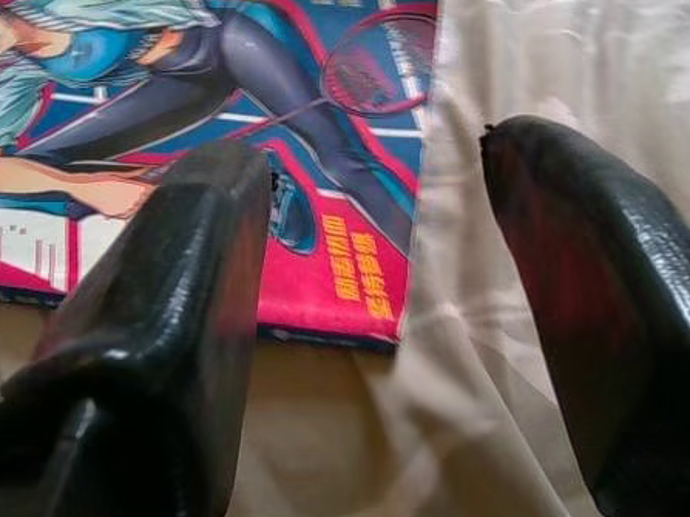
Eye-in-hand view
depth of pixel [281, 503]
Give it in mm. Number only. 180
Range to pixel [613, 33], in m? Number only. 0.243
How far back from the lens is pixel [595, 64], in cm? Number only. 23.7
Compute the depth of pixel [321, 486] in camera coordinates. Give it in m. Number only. 0.178
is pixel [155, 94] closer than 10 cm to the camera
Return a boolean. False
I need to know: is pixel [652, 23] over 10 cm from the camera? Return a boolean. True
